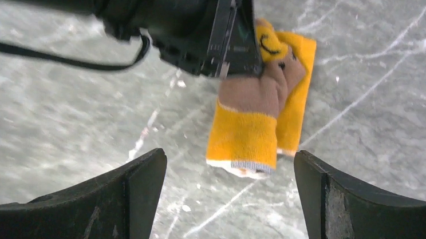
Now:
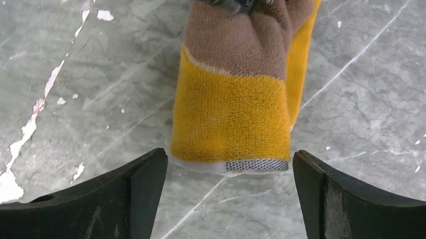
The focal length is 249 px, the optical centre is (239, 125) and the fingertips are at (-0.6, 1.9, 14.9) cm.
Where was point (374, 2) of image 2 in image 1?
[368, 61]
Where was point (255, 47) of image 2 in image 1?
[255, 96]
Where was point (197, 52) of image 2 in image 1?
[222, 101]
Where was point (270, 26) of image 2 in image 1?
[269, 84]
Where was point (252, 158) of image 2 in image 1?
[245, 162]
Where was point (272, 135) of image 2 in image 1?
[260, 148]
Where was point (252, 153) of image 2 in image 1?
[246, 157]
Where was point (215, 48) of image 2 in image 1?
[231, 97]
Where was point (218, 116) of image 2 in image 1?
[228, 135]
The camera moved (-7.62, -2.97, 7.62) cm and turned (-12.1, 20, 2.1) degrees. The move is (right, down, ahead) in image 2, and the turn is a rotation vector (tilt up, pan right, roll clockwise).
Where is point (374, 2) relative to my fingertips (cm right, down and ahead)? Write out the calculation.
In image 1: (368, 61)
Lens distortion: small
Corrected for the turn = (368, 61) rotated by (12.1, -20, -2.1) degrees = (273, 8)
Shift in x = 273 - 374 = -101 px
Pixels from centre = 273 - 239 = 34 px
Depth = (focal length · move right - pixels from centre · move ahead) / shift = (249 · (-7.62) - 34 · 7.62) / (-101) = (-1897.38 - 259.08) / (-101) = -2156.46 / (-101) = 21.4 cm
Right of the camera ≈ 11.7 cm
Down from the camera ≈ -10.7 cm
Offset = (right, down, depth) - fingertips = (11.7, -10.7, 21.4) - (-0.6, 1.9, 14.9) = (12.3, -12.6, 6.5) cm
Is that point where the fingertips would close? no
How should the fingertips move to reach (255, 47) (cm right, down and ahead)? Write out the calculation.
In image 1: (255, 96)
Lens distortion: small
Corrected for the turn = (255, 96) rotated by (12.1, -20, -2.1) degrees = (162, 39)
Shift in x = 162 - 255 = -93 px
Pixels from centre = 162 - 239 = -77 px
Depth = (focal length · move right - pixels from centre · move ahead) / shift = (249 · (-7.62) - (-77) · 7.62) / (-93) = (-1897.38 - (-586.74)) / (-93) = -1310.64 / (-93) = 14.1 cm
Right of the camera = (x - centre x) · depth / focal length = (255 - 239) · 14.1 / 249 = 0.9 cm
Down from the camera = (y - centre y) · depth / focal length = (47 - 125) · 14.1 / 249 = -4.4 cm
Offset = (right, down, depth) - fingertips = (0.9, -4.4, 14.1) - (-0.6, 1.9, 14.9) = (1.5, -6.3, -0.8) cm
Is that point where the fingertips would close? no
